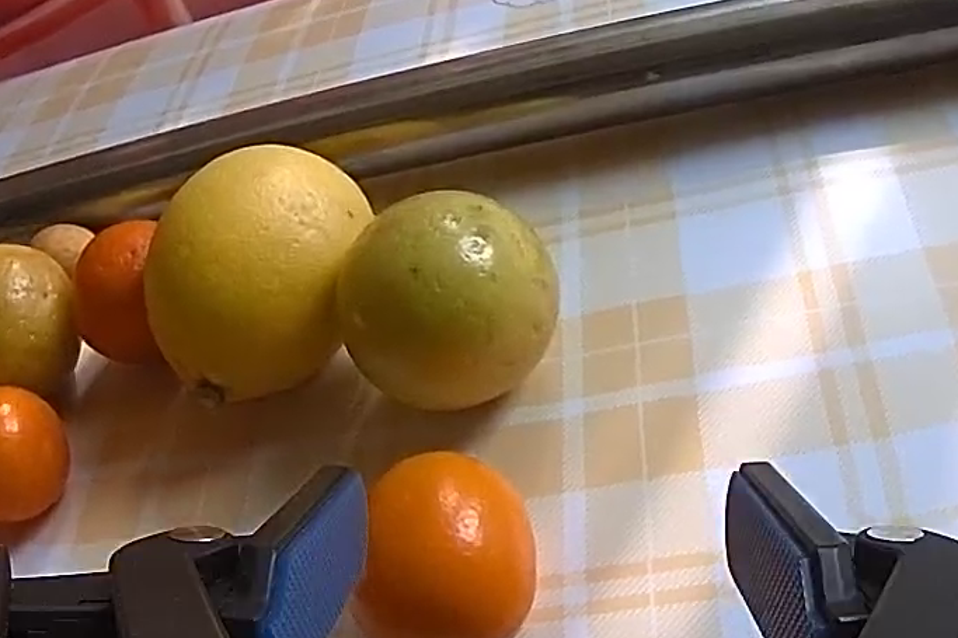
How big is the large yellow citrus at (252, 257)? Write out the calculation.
True size ≈ 5.9 cm
Opposite edges: (219, 394), (280, 146)
Size in the image = √((280 − 219)² + (394 − 146)²) = 255 px
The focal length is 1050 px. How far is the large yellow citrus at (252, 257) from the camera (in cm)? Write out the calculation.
Distance from the camera = focal length × true size / size in the image = 1050 × 5.9 / 255 = 24.3 cm
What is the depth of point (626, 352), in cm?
23.4
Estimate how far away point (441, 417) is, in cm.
23.4
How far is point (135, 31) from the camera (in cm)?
69.0
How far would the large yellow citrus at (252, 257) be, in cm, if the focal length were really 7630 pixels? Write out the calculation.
Distance from the camera = focal length × true size / size in the image = 7630 × 5.9 / 255 = 176.5 cm
